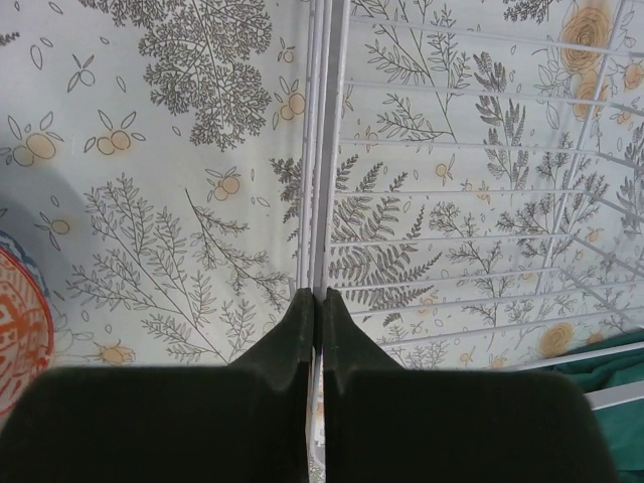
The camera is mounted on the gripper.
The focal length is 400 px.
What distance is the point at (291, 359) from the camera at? 0.082 m
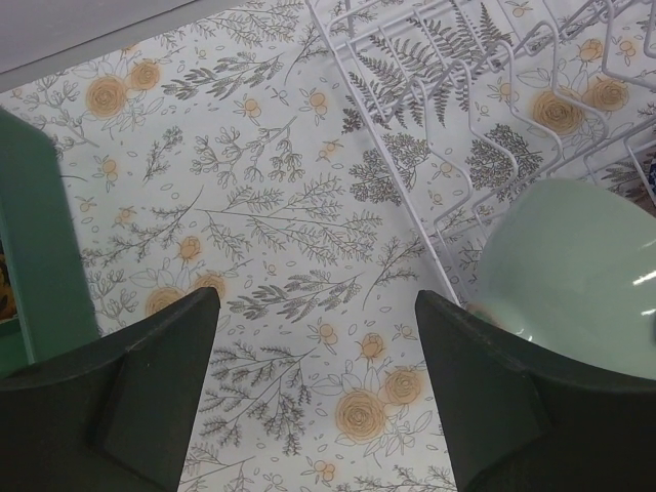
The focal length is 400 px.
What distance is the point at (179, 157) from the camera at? 0.351 m
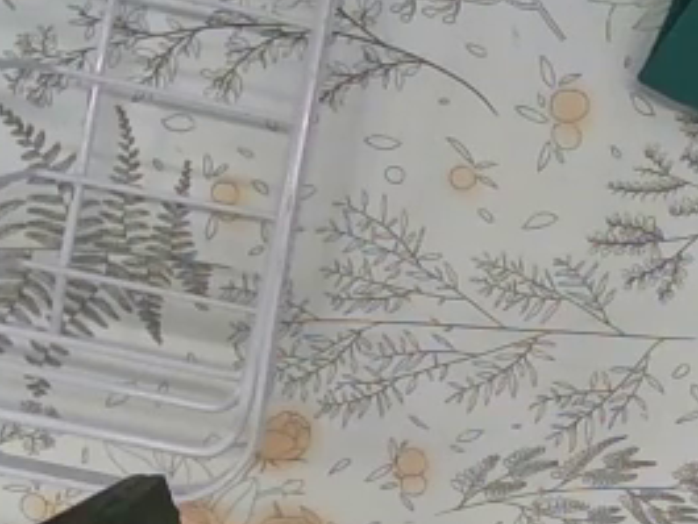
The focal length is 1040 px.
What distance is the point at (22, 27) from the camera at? 0.357 m
